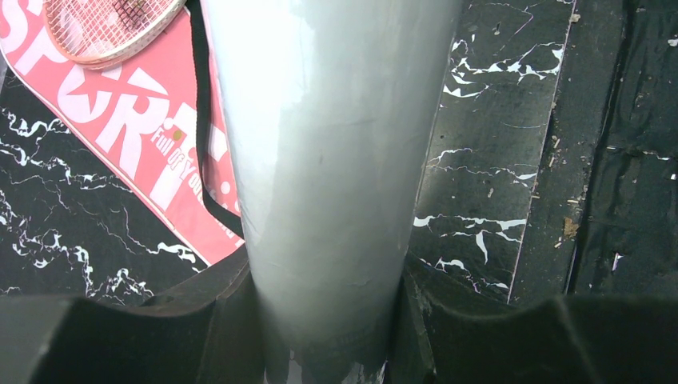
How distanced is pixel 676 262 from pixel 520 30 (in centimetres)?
18.8

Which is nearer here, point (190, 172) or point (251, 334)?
point (251, 334)

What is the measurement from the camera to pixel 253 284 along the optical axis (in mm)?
103

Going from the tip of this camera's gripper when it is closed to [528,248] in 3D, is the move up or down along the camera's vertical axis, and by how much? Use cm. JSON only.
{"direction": "down", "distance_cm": 2.0}

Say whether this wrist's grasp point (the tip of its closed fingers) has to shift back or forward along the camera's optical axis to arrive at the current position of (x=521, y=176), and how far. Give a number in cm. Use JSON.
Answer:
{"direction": "forward", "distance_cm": 9.9}

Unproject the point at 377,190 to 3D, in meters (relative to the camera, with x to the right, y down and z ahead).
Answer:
(0.009, -0.001, 0.071)

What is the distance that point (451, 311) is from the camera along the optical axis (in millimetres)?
70

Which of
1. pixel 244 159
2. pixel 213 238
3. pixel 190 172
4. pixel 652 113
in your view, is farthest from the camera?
pixel 190 172

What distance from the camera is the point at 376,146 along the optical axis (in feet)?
0.22

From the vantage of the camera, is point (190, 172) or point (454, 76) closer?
point (454, 76)

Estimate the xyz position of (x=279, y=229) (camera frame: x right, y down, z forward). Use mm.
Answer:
(-11, 7, 75)

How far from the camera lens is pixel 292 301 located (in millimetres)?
86

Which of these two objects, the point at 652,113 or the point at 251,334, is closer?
the point at 251,334

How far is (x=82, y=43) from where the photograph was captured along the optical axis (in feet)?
1.34

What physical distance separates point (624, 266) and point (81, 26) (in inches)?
23.35

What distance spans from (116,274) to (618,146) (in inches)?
18.66

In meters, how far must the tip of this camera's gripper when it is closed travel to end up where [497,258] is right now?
0.16

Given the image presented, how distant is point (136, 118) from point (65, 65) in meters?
0.16

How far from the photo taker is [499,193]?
0.25 m

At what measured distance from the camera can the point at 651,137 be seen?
227 mm

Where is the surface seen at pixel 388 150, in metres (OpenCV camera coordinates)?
(0.011, -0.009, 0.067)

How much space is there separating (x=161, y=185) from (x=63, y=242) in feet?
0.59

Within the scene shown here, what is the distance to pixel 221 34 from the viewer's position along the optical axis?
61 millimetres

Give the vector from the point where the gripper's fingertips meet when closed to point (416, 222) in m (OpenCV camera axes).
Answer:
(0.068, 0.004, 0.123)

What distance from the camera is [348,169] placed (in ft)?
0.22

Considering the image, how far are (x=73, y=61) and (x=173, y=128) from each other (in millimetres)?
175

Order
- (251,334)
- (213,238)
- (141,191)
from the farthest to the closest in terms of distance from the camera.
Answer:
(141,191) → (213,238) → (251,334)
